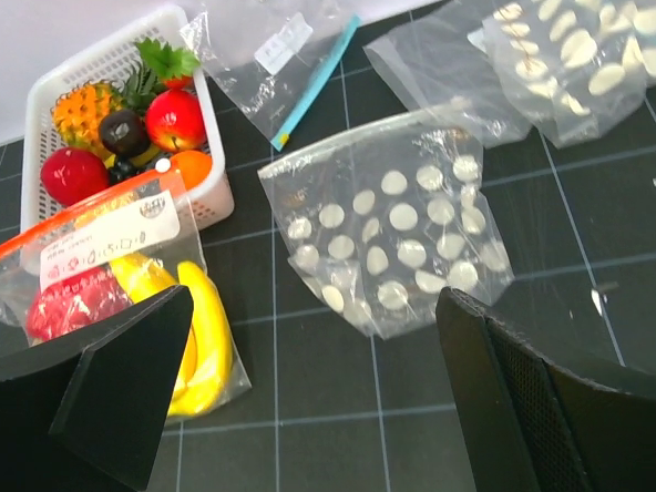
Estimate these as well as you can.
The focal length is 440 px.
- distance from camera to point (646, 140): 43 centimetres
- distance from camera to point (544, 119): 41 centimetres
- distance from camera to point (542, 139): 46 centimetres
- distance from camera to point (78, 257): 41 centimetres
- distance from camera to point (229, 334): 44 centimetres
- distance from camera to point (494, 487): 10 centimetres
